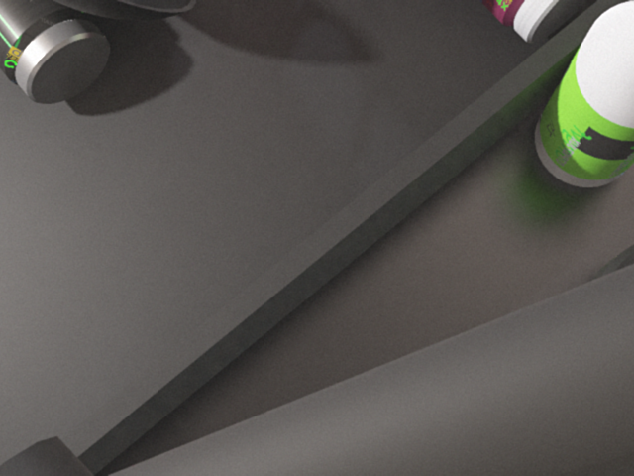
The bottle at (626, 87) further away than the jar at (38, 44)? Return JSON. -> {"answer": false}
Estimate, in the real 3D scene, the distance from the jar at (38, 44) to the bottle at (626, 87). (Unit: inches) A rough figure will do. Return JSON. -> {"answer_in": 13}
Is the spot at pixel (180, 315) out past 30 inches from the camera? Return JSON. -> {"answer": false}
